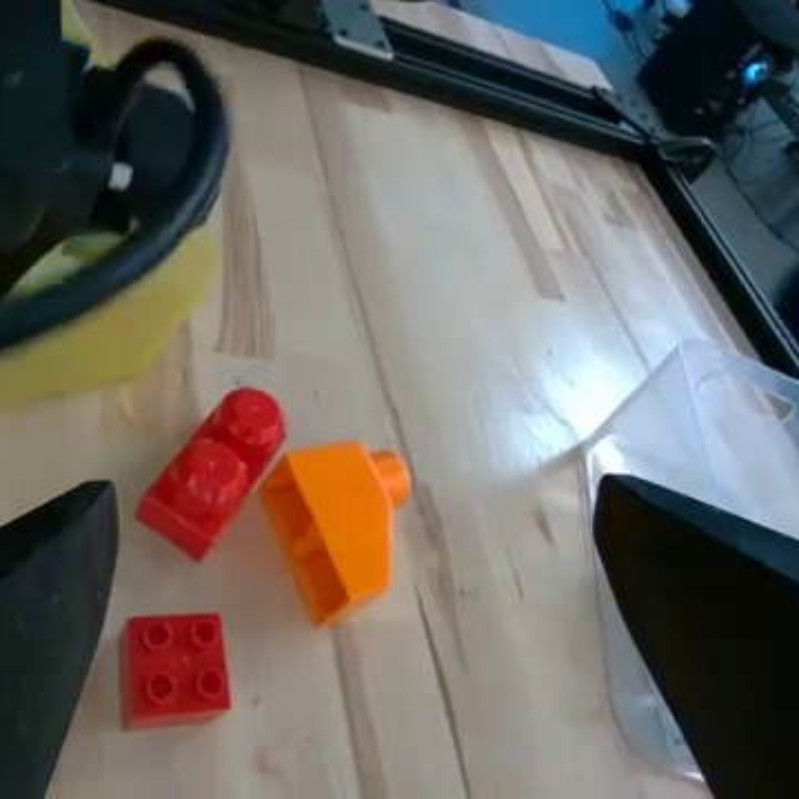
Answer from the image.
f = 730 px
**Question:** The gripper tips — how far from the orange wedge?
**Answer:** The orange wedge is 168 millimetres away.

